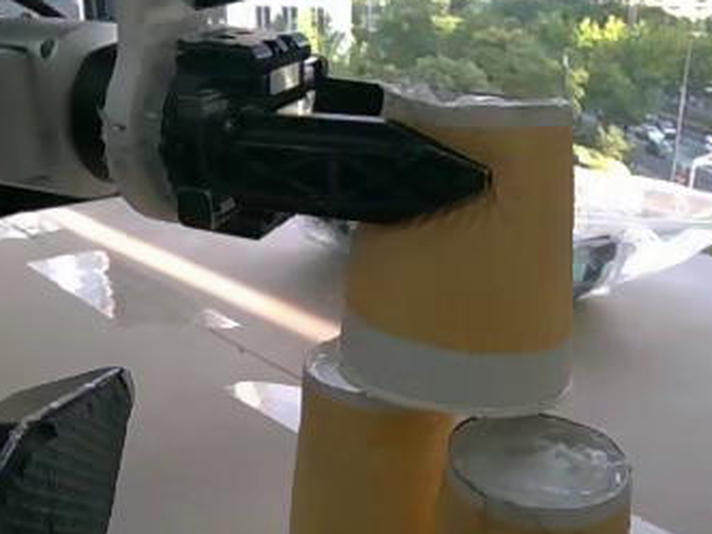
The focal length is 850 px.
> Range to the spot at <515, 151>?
Around 22cm.
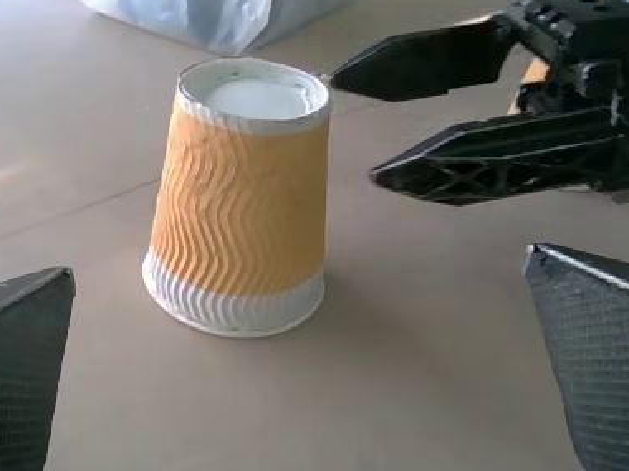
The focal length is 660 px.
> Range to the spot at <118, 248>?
Around 29cm.
